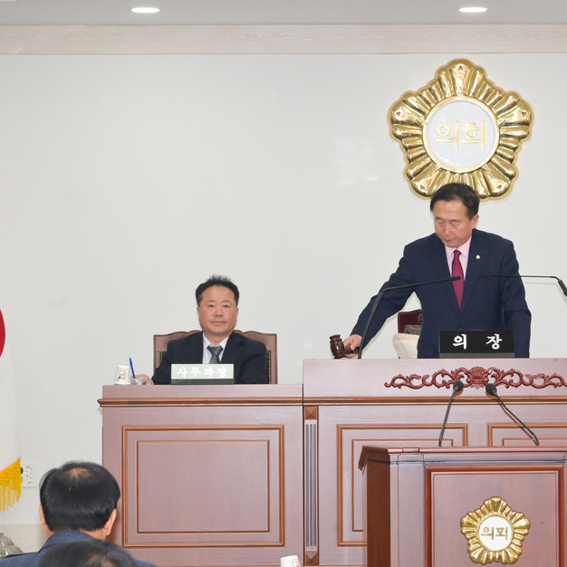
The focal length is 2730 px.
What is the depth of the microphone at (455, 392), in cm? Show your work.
Edge pixels: (462, 382), (438, 445)
Real size across the line of sight ≈ 22.7 cm
Size in the image = √((462 − 438)² + (445 − 382)²) = 67 px
Distance from the camera = focal length × real size / size in the image = 2730 × 22.7 / 67 = 924.9 cm
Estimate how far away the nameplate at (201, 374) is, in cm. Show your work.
Edge pixels: (170, 374), (233, 374)
Real size across the line of sight ≈ 25.0 cm
Size in the image = 233 − 170 = 63 px
Distance from the camera = focal length × real size / size in the image = 2730 × 25.0 / 63 = 1083.3 cm
